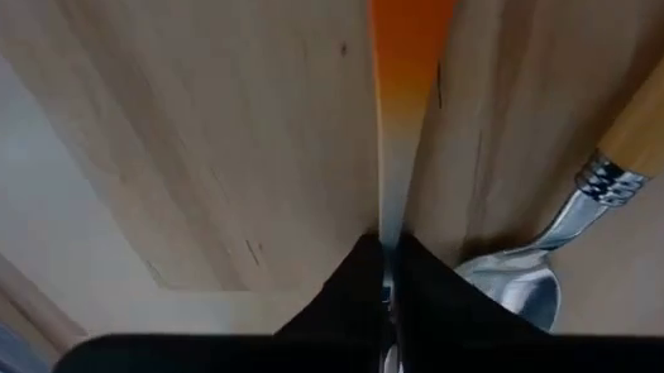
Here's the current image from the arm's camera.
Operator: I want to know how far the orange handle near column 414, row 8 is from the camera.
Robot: 6.6 centimetres
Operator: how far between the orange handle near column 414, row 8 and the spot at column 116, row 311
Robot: 13.5 centimetres
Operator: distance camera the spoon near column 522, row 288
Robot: 10.8 centimetres
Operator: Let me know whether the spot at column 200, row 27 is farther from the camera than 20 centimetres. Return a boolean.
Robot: false
